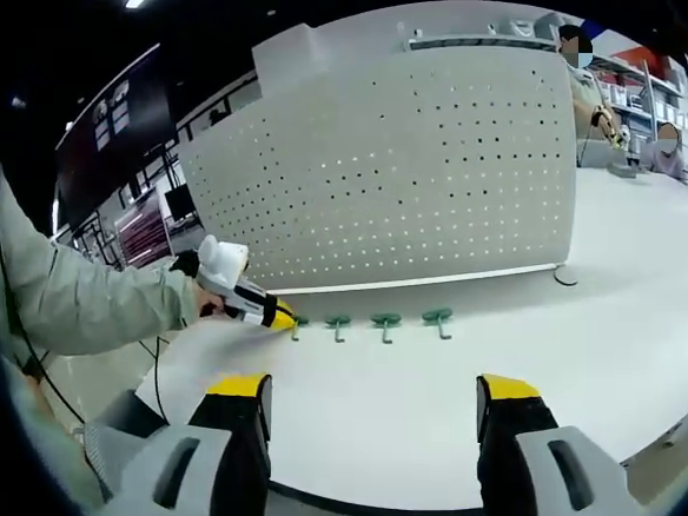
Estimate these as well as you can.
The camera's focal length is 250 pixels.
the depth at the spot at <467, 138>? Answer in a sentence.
The camera sees the spot at <467, 138> at a depth of 0.280 m.
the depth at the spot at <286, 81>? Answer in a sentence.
The camera sees the spot at <286, 81> at a depth of 2.236 m.
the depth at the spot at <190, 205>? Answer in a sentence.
The camera sees the spot at <190, 205> at a depth of 2.440 m.
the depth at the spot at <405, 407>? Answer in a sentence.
The camera sees the spot at <405, 407> at a depth of 0.235 m.
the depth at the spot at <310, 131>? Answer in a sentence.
The camera sees the spot at <310, 131> at a depth of 0.334 m.
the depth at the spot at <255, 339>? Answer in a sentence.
The camera sees the spot at <255, 339> at a depth of 0.411 m.
